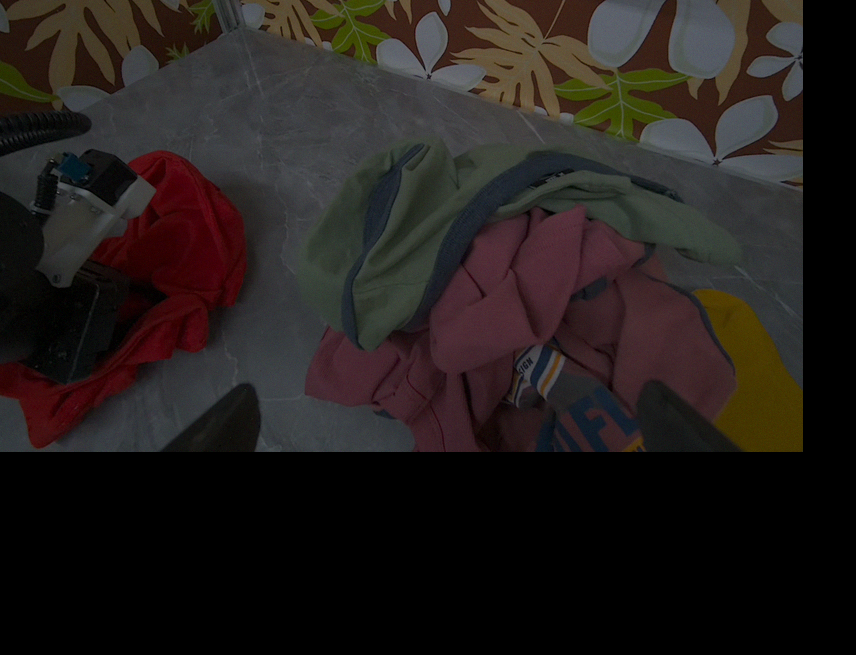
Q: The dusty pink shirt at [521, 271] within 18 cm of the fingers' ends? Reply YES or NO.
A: YES.
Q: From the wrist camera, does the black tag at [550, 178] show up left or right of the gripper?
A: Right.
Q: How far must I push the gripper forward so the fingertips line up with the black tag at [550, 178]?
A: The black tag at [550, 178]: 16.9 cm.
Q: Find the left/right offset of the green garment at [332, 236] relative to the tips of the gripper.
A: Should be 7.6 cm left.
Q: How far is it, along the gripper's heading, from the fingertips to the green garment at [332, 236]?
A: 16.3 cm.
